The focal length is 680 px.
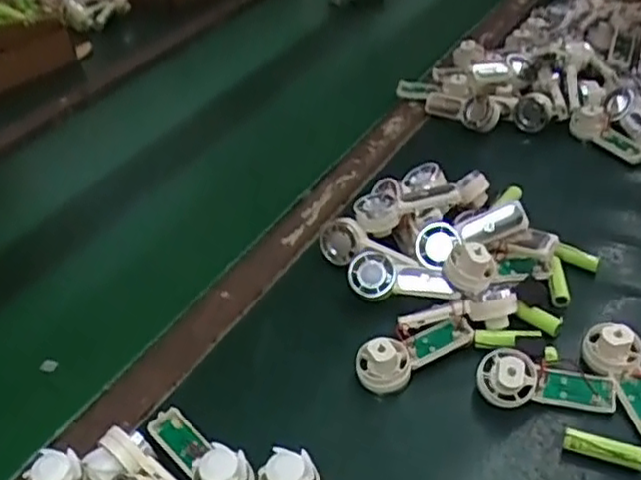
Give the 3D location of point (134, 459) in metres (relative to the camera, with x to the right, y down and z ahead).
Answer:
(-0.119, 0.141, 0.436)

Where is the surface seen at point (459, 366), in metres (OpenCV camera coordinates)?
(0.105, 0.095, 0.514)

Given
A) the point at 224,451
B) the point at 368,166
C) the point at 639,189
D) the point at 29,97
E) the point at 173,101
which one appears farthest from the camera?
the point at 173,101

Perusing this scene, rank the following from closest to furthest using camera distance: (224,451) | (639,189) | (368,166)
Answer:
(224,451)
(639,189)
(368,166)

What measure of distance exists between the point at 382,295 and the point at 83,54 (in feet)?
2.253

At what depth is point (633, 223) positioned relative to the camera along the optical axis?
23.48 inches

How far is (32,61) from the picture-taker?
3.353 feet

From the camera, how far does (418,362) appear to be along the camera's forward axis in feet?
1.657

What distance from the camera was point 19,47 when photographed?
101.3cm

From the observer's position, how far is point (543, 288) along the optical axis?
0.548 m

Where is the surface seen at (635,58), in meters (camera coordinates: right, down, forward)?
(0.317, -0.183, 0.685)

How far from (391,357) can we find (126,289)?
2.070ft

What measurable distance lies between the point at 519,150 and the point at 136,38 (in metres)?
0.682

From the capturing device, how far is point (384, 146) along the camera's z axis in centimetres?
74.0

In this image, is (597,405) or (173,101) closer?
(597,405)

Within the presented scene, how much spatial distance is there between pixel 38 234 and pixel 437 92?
570 millimetres

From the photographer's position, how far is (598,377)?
48.0 centimetres

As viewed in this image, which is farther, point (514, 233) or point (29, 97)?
point (29, 97)

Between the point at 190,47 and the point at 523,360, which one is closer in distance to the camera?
the point at 523,360

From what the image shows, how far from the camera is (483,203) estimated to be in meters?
0.636

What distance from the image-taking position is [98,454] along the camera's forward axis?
443 millimetres

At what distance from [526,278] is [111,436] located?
33.1 centimetres

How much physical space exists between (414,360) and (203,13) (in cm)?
97.5
